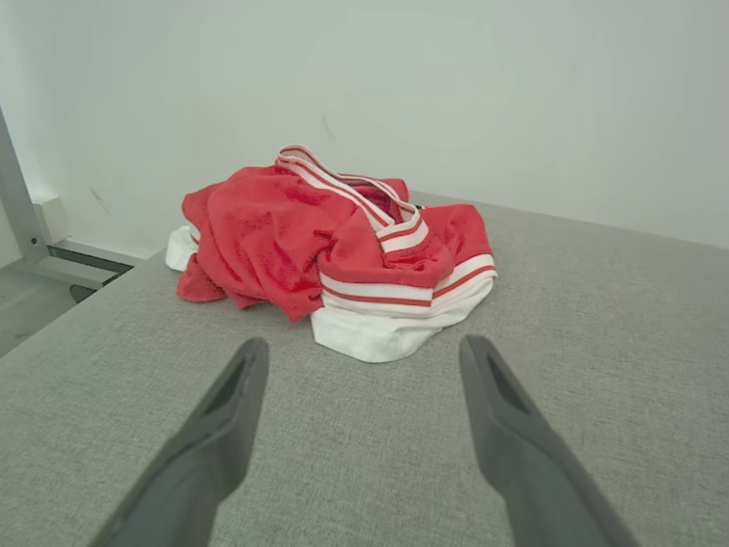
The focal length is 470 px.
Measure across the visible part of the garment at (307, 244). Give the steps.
Physical size ~ 21.8 cm
Edges: (184, 202), (477, 303)
Size in the image = sqrt((477 - 184)**2 + (303 - 202)**2) = 310 px
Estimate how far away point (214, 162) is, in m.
0.763
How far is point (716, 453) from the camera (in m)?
0.226
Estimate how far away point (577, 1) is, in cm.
52.8
